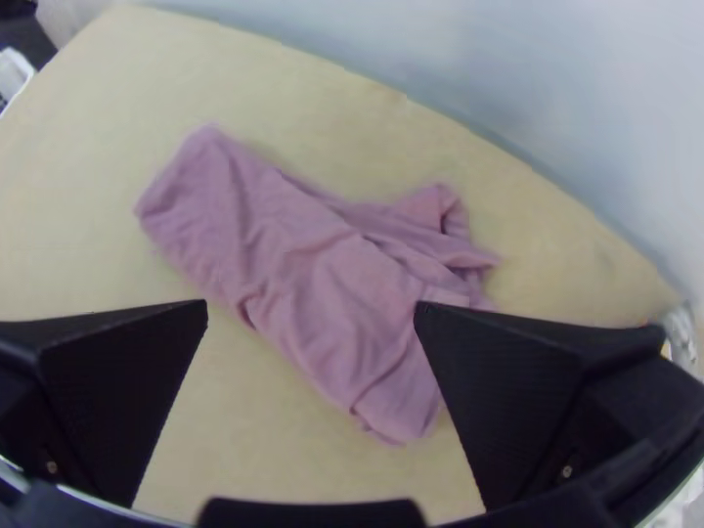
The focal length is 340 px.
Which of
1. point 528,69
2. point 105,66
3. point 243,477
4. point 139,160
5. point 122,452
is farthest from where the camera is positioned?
point 105,66

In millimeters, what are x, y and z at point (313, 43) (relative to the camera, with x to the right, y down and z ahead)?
(-42, -271, 348)

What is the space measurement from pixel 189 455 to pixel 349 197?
10.28 inches

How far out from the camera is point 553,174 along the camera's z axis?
34.1cm

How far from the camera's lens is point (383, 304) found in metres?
0.258

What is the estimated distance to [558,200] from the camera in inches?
11.90

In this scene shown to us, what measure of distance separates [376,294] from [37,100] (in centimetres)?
59.0

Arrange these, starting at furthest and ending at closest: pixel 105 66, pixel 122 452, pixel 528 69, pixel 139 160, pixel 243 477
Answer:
pixel 105 66
pixel 139 160
pixel 528 69
pixel 243 477
pixel 122 452

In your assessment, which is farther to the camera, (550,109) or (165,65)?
(165,65)

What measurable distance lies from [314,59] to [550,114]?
0.273 m

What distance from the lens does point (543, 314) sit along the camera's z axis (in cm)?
26.8

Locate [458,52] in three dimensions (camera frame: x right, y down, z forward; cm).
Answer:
(11.4, -20.7, 27.7)

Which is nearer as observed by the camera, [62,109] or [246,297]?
[246,297]

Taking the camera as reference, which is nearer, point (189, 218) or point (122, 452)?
point (122, 452)

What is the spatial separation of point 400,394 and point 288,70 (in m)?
0.343

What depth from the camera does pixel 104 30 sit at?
353 mm

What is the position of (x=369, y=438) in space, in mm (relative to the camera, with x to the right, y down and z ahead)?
(16, 134, 233)

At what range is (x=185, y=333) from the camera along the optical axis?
0.087m

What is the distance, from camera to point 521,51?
24.0 centimetres

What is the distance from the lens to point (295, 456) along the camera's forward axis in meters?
0.227

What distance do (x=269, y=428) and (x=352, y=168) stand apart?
0.232 metres

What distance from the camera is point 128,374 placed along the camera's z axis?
0.195 feet

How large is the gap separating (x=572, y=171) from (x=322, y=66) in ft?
1.045
